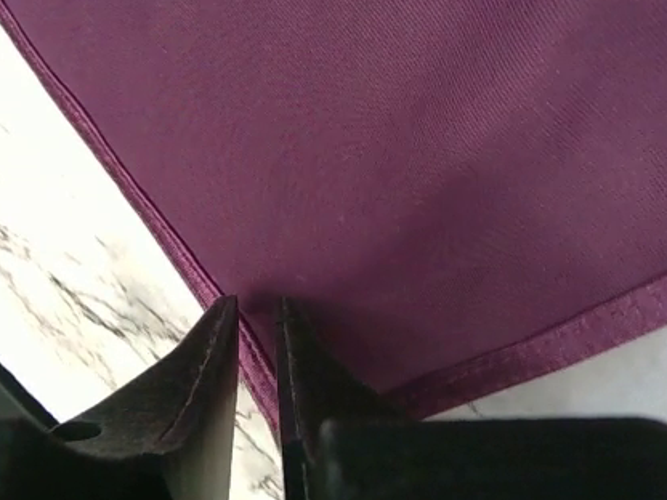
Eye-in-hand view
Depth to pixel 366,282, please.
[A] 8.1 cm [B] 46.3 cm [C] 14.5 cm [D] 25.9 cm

[C]

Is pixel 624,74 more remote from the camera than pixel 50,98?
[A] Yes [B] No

[B]

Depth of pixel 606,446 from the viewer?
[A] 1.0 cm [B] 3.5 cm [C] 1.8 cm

[B]

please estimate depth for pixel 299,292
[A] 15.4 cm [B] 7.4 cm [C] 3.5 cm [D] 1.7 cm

[A]

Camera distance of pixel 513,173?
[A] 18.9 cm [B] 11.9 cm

[B]

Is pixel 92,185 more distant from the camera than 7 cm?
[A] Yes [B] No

[A]

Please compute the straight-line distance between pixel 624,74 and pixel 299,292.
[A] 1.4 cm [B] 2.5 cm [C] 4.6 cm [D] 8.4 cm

[D]

